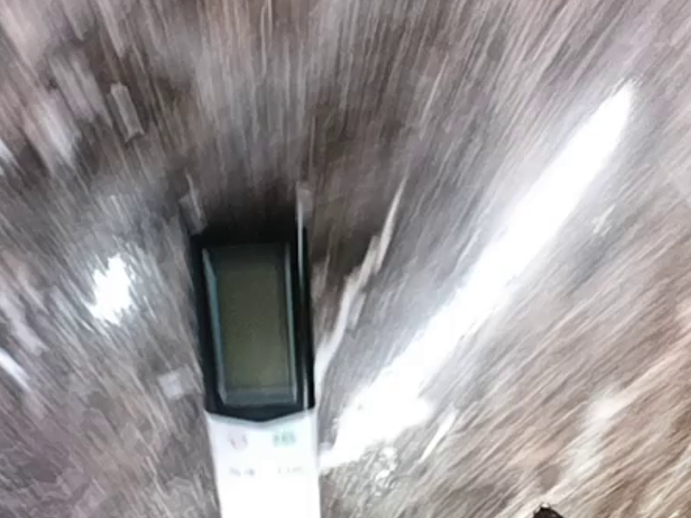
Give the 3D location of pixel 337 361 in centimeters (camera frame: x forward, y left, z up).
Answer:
(15.7, 0.2, -3.0)

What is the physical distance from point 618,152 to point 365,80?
0.082 meters

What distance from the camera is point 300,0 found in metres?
0.131

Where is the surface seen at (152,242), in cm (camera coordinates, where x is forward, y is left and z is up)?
(14.2, 5.4, 0.5)

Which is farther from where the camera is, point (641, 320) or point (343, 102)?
point (641, 320)

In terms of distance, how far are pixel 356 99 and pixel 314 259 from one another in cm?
4.6

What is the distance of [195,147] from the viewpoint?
0.452ft

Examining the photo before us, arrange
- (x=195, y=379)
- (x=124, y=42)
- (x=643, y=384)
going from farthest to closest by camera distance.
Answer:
(x=643, y=384) > (x=195, y=379) > (x=124, y=42)

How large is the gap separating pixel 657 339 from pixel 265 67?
0.159 metres

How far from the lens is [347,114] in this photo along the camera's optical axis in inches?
5.52

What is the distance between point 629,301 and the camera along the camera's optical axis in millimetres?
165

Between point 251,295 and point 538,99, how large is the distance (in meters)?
0.098

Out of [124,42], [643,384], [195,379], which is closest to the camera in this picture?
[124,42]

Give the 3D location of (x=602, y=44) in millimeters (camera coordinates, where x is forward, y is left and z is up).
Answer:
(143, -80, 65)

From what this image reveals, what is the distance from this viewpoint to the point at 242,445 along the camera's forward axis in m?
0.134

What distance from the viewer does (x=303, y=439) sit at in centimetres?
13.8

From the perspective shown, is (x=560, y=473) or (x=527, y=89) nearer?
(x=527, y=89)

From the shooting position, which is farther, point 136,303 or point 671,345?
point 671,345

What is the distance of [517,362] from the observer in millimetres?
165

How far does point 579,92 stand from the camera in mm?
146

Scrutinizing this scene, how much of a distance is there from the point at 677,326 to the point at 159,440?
185mm

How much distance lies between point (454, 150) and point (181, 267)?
83mm

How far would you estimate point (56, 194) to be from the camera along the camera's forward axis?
13.5 centimetres
